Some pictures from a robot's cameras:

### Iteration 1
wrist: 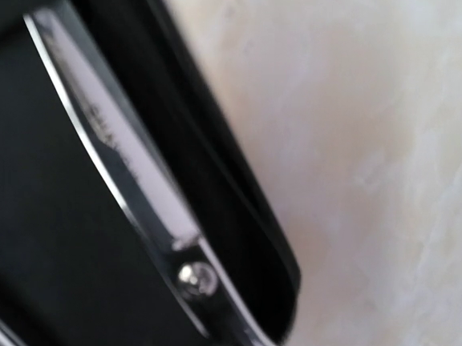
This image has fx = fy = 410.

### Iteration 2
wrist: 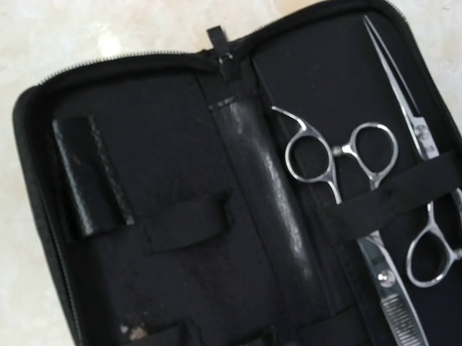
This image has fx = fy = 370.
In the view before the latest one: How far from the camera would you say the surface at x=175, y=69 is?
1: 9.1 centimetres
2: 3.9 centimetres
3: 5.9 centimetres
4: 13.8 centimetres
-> 1: 9.1 centimetres
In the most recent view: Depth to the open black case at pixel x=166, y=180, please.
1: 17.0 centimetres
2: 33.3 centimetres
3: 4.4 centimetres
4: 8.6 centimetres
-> 1: 17.0 centimetres
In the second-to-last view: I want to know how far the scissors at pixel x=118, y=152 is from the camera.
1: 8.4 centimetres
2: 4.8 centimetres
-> 1: 8.4 centimetres
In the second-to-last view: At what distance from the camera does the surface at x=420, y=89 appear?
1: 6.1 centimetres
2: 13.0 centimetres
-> 2: 13.0 centimetres
